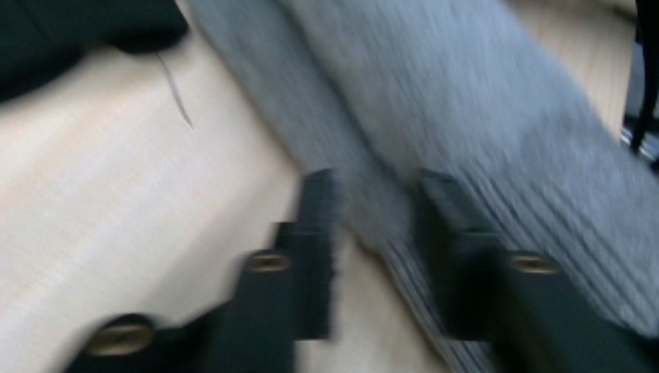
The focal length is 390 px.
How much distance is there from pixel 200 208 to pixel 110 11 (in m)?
0.083

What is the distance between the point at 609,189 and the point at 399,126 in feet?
0.265

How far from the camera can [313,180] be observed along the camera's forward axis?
0.106m

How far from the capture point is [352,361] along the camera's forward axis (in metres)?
0.138

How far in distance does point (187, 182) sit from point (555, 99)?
14.3 centimetres

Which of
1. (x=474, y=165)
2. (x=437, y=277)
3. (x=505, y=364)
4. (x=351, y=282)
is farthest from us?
(x=351, y=282)

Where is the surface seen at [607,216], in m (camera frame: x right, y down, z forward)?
(0.097, 0.010, 0.132)

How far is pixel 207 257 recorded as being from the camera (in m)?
0.140

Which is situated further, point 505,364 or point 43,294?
point 43,294

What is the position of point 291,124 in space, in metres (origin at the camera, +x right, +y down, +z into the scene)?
(-0.016, -0.026, 0.162)

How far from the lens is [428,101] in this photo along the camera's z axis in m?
0.138

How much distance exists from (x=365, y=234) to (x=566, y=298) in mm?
92

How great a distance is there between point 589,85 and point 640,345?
0.753 feet

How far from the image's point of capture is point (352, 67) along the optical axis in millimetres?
146

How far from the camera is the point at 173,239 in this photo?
0.457 feet

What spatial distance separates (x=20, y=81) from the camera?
0.140m

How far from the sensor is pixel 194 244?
14.0 cm

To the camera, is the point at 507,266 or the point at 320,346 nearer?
the point at 507,266

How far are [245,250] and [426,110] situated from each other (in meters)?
0.082

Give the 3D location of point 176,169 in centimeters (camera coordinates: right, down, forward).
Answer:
(-5.8, -0.7, 15.0)

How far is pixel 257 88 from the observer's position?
16.7 centimetres

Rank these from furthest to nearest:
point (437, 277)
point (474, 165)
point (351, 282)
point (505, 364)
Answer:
point (351, 282)
point (474, 165)
point (437, 277)
point (505, 364)
